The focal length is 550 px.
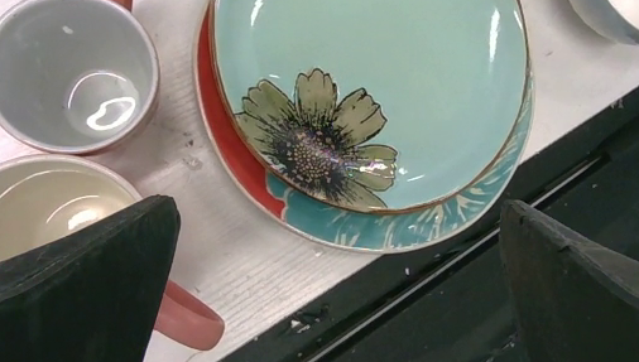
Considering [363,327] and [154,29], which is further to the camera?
[363,327]

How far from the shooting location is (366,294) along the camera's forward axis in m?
0.352

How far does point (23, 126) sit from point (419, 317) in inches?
9.88

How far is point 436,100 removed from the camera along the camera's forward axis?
1.110ft

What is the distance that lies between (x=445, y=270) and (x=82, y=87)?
24.8 cm

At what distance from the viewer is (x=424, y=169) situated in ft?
1.087

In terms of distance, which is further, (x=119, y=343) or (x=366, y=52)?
(x=366, y=52)

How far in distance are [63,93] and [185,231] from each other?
99mm

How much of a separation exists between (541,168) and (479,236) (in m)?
0.069

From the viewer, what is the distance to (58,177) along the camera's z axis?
23.1cm

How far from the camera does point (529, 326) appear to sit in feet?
0.403

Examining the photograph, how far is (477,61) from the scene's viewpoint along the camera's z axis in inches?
13.41

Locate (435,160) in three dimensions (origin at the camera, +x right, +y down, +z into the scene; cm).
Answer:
(7.1, -1.3, 33.3)

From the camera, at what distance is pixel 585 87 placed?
15.24 inches

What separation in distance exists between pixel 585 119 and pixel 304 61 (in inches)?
8.47

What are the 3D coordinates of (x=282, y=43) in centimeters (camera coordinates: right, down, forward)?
(-2.1, -8.1, 31.7)

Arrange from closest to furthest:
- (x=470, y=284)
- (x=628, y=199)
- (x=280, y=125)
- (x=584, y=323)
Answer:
(x=584, y=323) < (x=280, y=125) < (x=470, y=284) < (x=628, y=199)

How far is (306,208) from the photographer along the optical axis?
0.310m

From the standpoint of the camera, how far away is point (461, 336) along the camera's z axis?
0.360 metres

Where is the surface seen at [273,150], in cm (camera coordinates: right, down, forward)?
(-2.5, -1.7, 30.3)

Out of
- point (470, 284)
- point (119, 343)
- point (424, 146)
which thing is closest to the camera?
point (119, 343)

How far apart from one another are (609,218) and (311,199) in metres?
0.231
